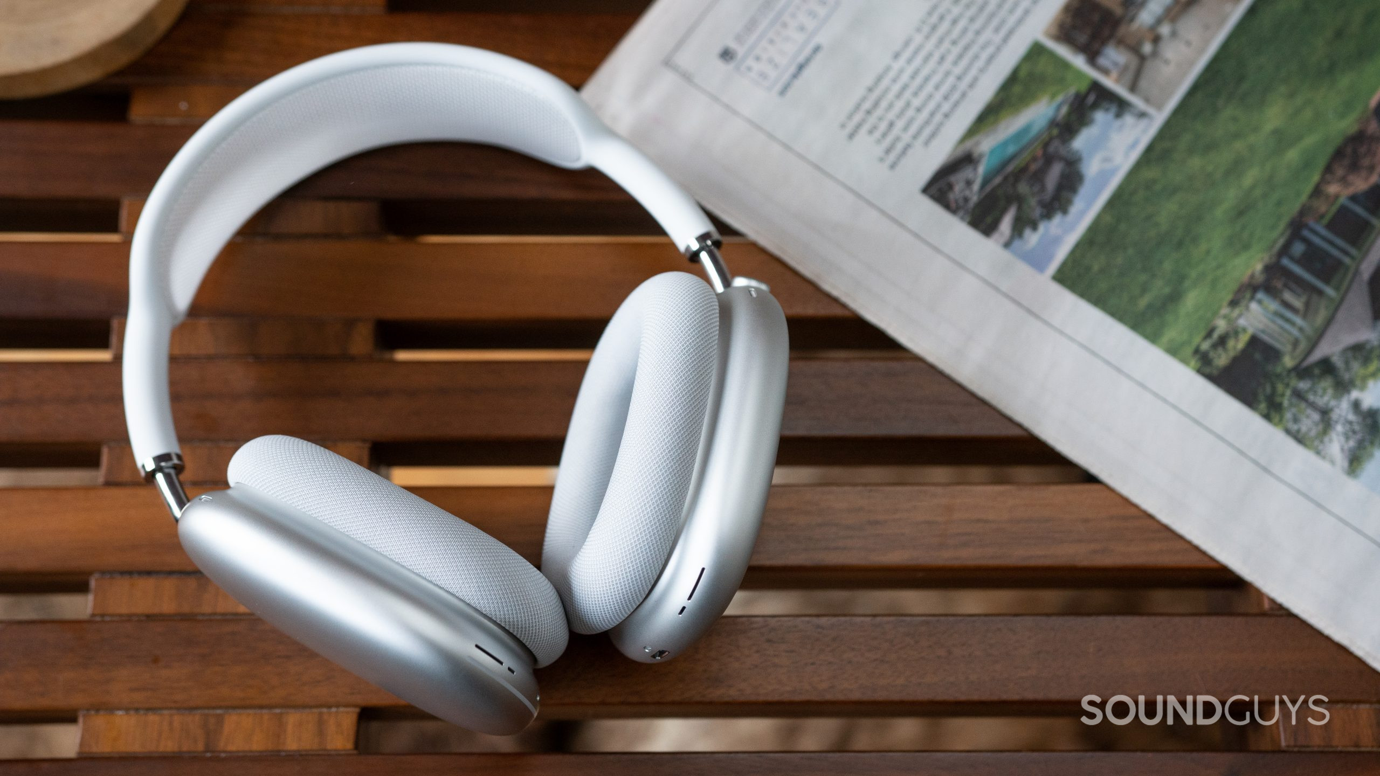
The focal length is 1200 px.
| the white mesh headband at <330, 134> distance from viewpoint (cm) | 37.8 |
| real length of the silver ear cup at <719, 482> (cm) | 9.2 |
| the mesh ear cushion at <632, 452> maximum length (cm) | 9.2 |
